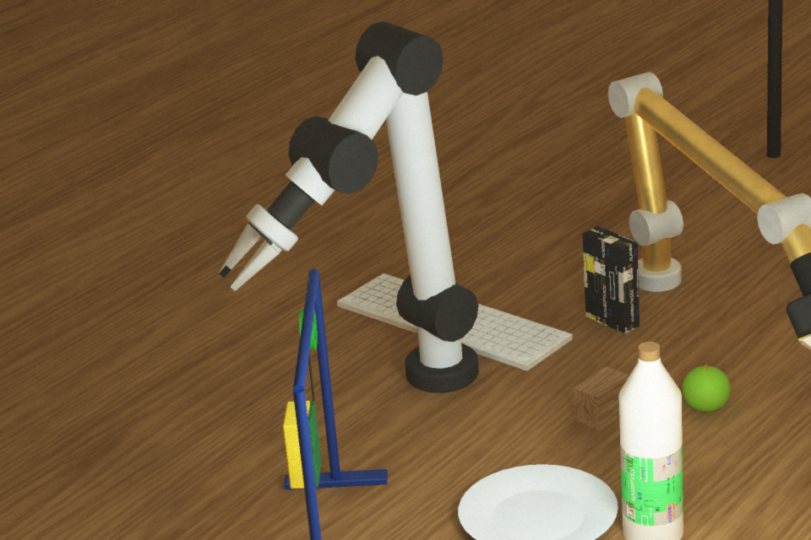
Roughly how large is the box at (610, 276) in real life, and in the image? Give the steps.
Real size ≈ 17.5 cm
Edge pixels: (609, 231), (612, 328)
Size in pixels = √((612 − 609)² + (328 − 231)²) = 97 px
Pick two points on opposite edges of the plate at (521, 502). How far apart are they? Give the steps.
Real size ≈ 23.4 cm
Edge pixels: (460, 502), (617, 502)
Size in pixels = 617 − 460 = 157 px
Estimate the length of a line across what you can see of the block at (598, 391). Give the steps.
Real size ≈ 10.3 cm
Edge pixels: (590, 426), (605, 367)
Size in pixels = √((605 − 590)² + (426 − 367)²) = 61 px
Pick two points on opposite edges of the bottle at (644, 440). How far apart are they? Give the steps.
Real size ≈ 8.7 cm
Edge pixels: (620, 441), (682, 440)
Size in pixels = √((682 − 620)² + (441 − 440)²) = 62 px
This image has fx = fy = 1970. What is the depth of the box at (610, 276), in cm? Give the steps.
Distance from the camera = focal length × real size / size in pixels = 1970 × 17.5 / 97 = 355.4 cm
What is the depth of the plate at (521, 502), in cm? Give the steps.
Distance from the camera = focal length × real size / size in pixels = 1970 × 23.4 / 157 = 293.6 cm
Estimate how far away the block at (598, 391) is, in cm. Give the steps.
Distance from the camera = focal length × real size / size in pixels = 1970 × 10.3 / 61 = 332.6 cm
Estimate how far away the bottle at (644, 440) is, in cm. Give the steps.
Distance from the camera = focal length × real size / size in pixels = 1970 × 8.7 / 62 = 276.4 cm
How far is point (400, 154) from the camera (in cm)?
310.8
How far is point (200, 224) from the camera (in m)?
3.96
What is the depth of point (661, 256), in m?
3.54
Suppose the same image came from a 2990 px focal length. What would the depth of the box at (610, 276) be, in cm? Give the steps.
Distance from the camera = focal length × real size / size in pixels = 2990 × 17.5 / 97 = 539.4 cm
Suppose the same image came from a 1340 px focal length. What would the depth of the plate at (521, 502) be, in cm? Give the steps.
Distance from the camera = focal length × real size / size in pixels = 1340 × 23.4 / 157 = 199.7 cm
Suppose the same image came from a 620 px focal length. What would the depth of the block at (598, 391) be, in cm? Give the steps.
Distance from the camera = focal length × real size / size in pixels = 620 × 10.3 / 61 = 104.7 cm
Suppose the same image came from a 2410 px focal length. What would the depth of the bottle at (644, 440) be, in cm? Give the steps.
Distance from the camera = focal length × real size / size in pixels = 2410 × 8.7 / 62 = 338.2 cm
